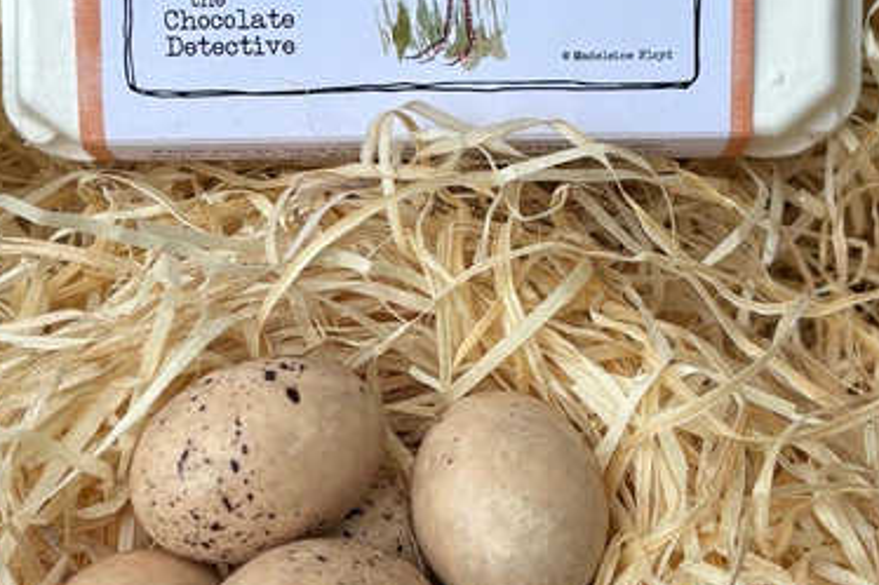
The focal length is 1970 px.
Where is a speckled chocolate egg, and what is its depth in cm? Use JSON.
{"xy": [255, 459], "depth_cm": 27.0}
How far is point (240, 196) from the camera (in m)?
0.31
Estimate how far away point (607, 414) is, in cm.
28.9
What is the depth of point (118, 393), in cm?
29.4
